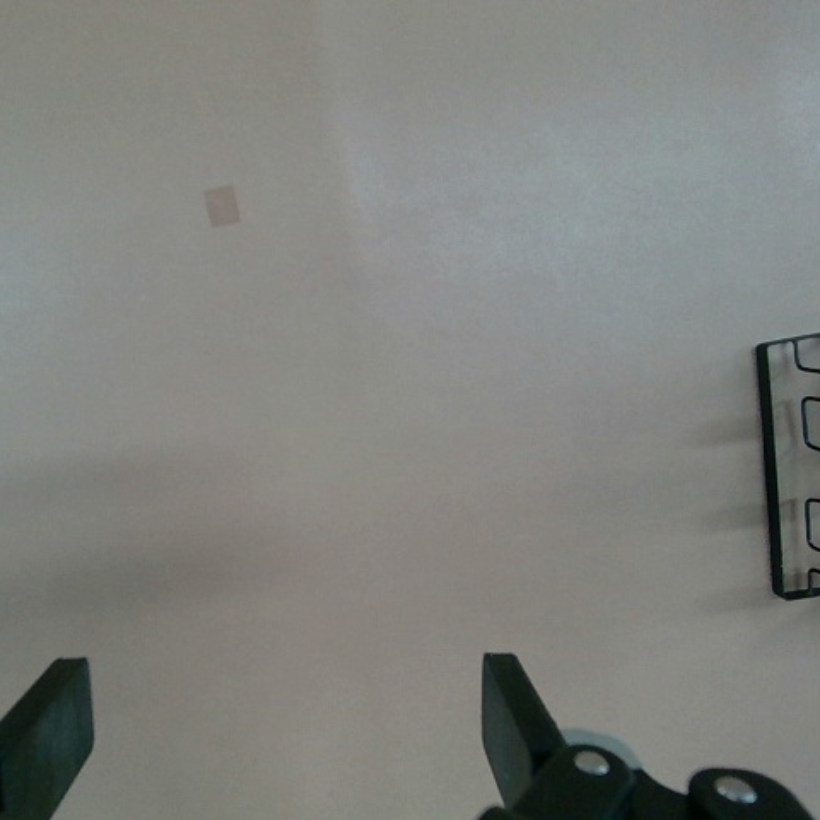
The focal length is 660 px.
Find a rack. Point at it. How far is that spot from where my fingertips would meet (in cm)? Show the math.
Where the fingertips would meet: pixel (290, 667), depth ~ 16.4 cm
Rack: pixel (814, 374), depth ~ 55.3 cm
Forward = object depth - fingertip depth = 55.3 - 16.4 = 38.9 cm
Right of the fingertips ~ 41.7 cm
Down from the fingertips ~ -9.8 cm
Distance = sqrt(forward**2 + right**2 + down**2) = sqrt(38.9**2 + 41.7**2 + (-9.8)**2) = 57.9 cm
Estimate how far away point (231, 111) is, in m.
0.52
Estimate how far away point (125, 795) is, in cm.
58.9
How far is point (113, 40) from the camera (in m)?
0.51
